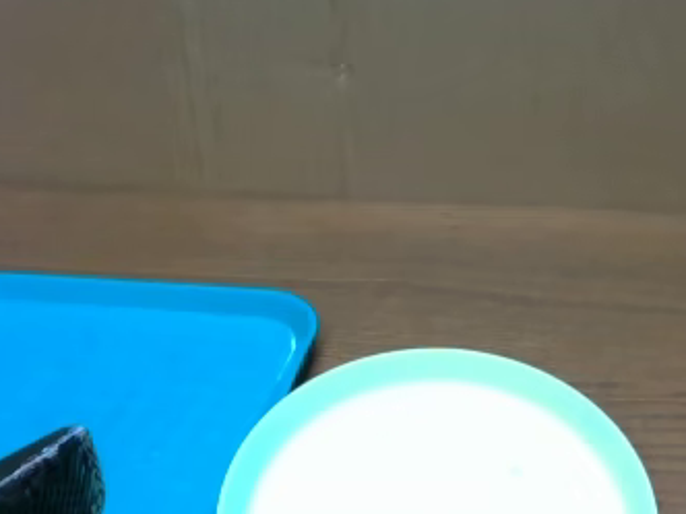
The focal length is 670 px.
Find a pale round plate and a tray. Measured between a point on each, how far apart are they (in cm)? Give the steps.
Pale round plate: at (434, 475), depth ≈ 31.9 cm
Tray: at (7, 356), depth ≈ 42.9 cm
Offset in the image plane ≈ 27.5 cm
Depth offset = 42.9 - 31.9 = 11.0 cm
Total distance = √(offset in the image plane² + depth offset²) = √(27.5² + 11.0²) = 29.6 cm
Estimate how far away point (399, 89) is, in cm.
61.0
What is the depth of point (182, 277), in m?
0.523
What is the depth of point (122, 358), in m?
0.424
